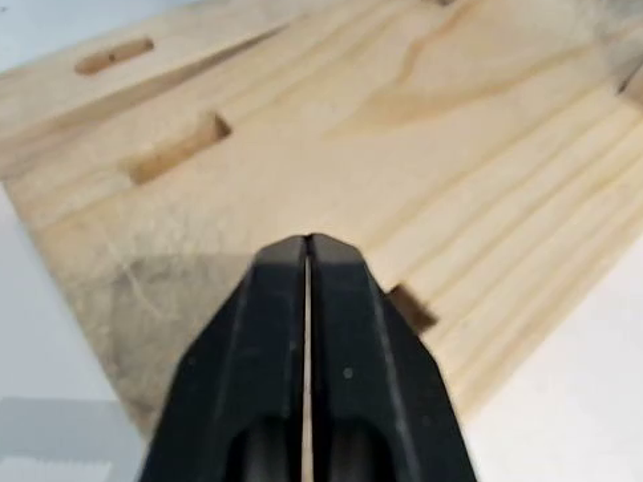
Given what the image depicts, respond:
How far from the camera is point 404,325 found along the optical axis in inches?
2.79

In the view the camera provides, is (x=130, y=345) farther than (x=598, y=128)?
No

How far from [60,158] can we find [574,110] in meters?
0.164

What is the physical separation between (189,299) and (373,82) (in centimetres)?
9.5

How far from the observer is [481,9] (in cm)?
15.9

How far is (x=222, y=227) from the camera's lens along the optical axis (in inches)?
4.37

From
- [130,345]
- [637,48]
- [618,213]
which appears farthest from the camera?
[637,48]

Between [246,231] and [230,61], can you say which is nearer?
[246,231]

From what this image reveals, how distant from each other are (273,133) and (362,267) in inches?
2.55

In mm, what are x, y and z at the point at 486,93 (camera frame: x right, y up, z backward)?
(55, 50, -139)

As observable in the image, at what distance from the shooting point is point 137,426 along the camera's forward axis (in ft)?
0.292

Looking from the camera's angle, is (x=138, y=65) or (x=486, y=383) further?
(x=138, y=65)

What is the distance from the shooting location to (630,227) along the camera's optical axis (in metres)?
0.117

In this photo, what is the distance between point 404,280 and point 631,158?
83mm

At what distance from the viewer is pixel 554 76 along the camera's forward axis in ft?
0.469

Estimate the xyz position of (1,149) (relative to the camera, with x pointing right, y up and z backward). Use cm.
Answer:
(-11.3, 3.2, -13.5)

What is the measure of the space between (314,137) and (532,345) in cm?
8.3

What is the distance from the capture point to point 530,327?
104 millimetres

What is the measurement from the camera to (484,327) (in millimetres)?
103

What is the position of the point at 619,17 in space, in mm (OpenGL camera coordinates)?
(113, 85, -158)

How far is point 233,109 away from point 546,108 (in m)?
0.103

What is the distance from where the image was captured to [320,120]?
13.1cm

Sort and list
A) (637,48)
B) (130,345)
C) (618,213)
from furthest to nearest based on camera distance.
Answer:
(637,48) > (618,213) > (130,345)
